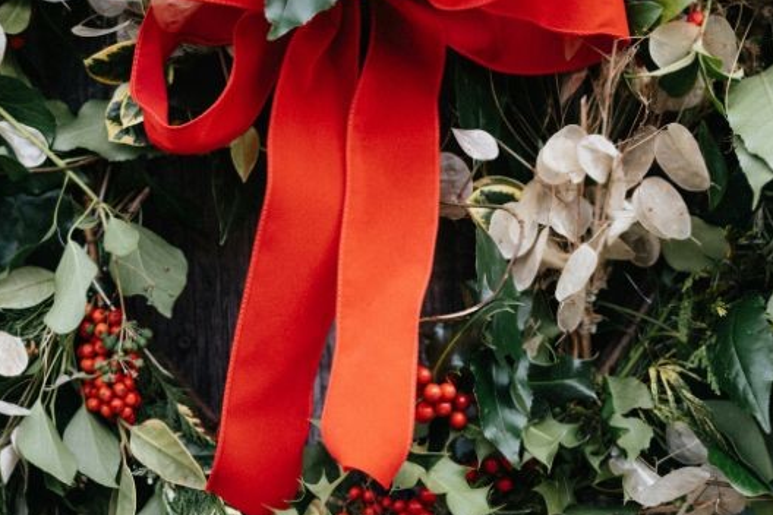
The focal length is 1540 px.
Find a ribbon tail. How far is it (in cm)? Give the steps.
Position in the image: (287, 271)
Edge pixels: (249, 514), (337, 8)
Span in pixels = √((337 − 249)² + (514 − 8)²) = 514 px
Actual span ≈ 20.6 cm
Distance from the camera = focal length × actual span / span in pixels = 1540 × 20.6 / 514 = 61.7 cm
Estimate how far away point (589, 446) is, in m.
0.641
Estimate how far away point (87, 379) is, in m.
0.641
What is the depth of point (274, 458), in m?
0.622
